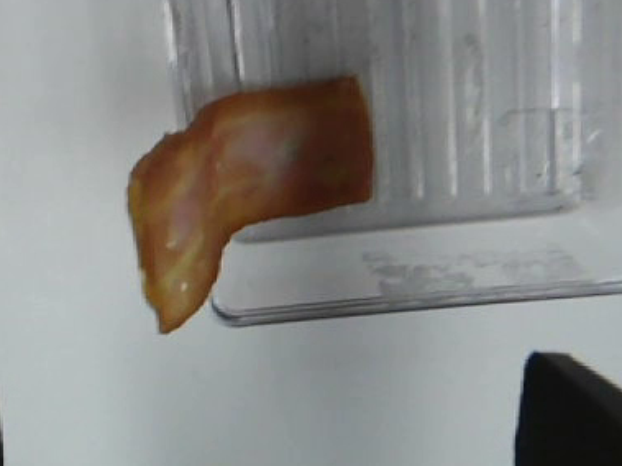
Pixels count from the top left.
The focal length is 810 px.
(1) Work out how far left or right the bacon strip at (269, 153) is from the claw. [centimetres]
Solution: right by 0.7
